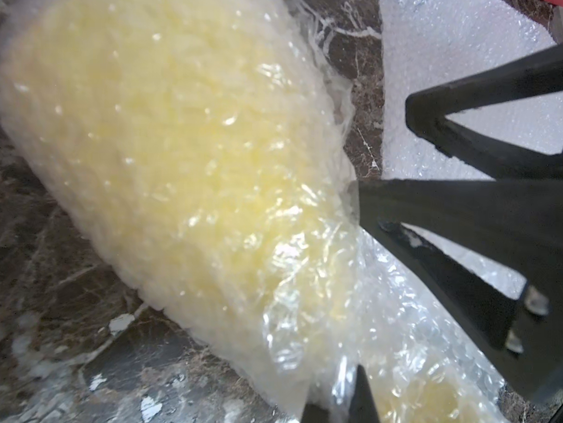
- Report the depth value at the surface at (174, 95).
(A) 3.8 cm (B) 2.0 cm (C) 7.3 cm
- C
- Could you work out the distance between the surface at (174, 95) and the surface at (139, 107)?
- 0.8 cm
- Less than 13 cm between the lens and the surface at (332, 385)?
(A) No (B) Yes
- B
